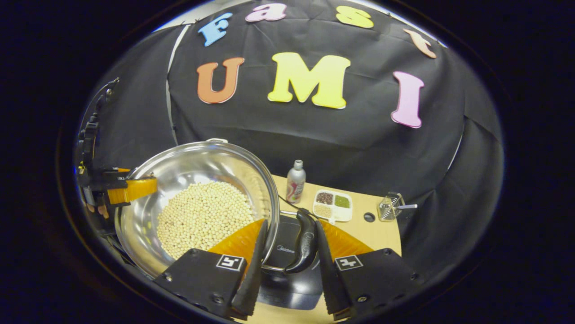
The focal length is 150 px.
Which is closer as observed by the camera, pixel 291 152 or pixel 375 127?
pixel 375 127

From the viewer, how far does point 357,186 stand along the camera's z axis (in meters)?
0.73

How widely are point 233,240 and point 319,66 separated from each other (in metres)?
0.70

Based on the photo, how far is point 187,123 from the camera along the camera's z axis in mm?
684

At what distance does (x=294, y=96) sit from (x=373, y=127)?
0.39 metres

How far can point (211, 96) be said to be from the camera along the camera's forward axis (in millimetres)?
608

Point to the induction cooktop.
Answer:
(288,279)

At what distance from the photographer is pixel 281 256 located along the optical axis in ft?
1.04

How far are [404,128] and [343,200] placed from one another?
0.48 m

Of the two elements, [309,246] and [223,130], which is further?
[223,130]

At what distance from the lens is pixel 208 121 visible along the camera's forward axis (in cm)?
69.4

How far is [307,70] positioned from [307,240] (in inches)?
26.79

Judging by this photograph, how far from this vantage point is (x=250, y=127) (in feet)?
2.34

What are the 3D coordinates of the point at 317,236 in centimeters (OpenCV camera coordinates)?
(2.6, 7.2, 11.4)

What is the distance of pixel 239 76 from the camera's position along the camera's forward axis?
55.5 centimetres

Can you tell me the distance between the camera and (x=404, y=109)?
43.4cm

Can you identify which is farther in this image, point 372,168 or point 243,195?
point 372,168

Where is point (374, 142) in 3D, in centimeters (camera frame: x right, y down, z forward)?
(40.1, -11.9, 57.9)
